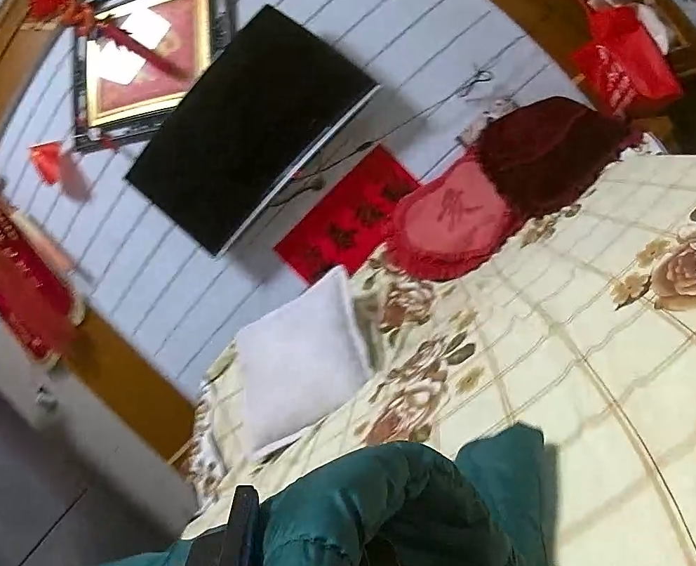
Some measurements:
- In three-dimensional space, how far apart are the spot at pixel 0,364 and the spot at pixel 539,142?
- Around 2.46 m
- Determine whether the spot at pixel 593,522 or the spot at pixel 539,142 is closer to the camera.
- The spot at pixel 593,522
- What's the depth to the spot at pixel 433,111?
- Around 1.27 m
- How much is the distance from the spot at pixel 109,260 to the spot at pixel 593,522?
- Around 1.64 m
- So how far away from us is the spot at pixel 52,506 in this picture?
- Around 1.17 m
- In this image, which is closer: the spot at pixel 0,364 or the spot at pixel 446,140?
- The spot at pixel 446,140
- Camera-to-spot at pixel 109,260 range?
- Around 1.46 m
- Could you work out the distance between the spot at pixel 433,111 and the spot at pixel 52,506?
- Around 1.91 m
